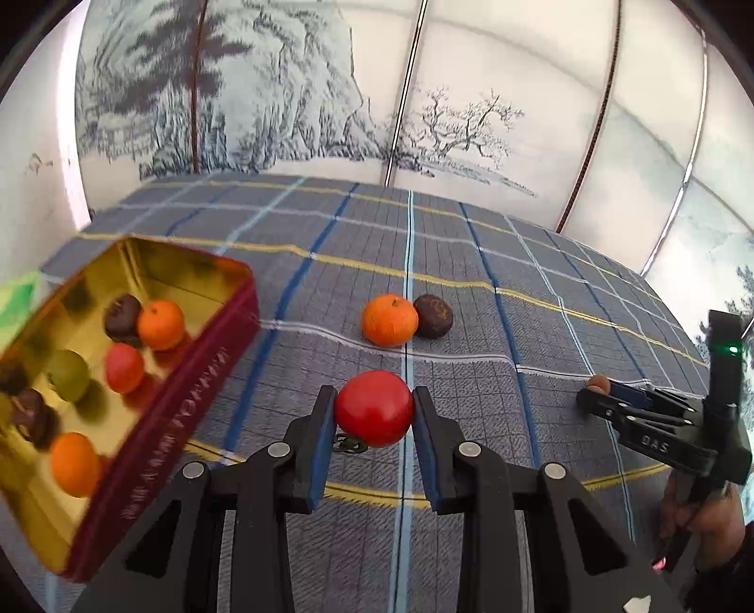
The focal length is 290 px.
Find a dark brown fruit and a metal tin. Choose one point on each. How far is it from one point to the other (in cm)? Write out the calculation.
Dark brown fruit: at (433, 316), depth ~ 22.6 cm
Metal tin: at (198, 376), depth ~ 13.8 cm
Gap in the image plane ~ 14.9 cm
Depth gap = 22.6 - 13.8 = 8.8 cm
Total distance = sqrt(gap in the image plane**2 + depth gap**2) = sqrt(14.9**2 + 8.8**2) = 17.3 cm
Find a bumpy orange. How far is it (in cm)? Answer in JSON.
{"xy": [389, 319], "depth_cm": 20.4}
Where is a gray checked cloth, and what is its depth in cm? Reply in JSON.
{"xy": [329, 264], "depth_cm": 29.1}
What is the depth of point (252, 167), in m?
0.586
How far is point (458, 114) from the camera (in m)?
0.515
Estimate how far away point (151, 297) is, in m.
0.214
